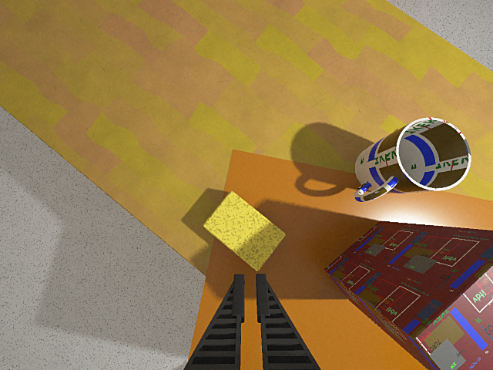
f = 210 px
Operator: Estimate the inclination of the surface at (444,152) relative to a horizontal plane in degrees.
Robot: 89
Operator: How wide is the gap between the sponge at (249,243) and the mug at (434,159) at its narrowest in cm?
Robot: 10.8
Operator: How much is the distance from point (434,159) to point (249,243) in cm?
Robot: 27.6
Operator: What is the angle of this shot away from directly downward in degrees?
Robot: 7
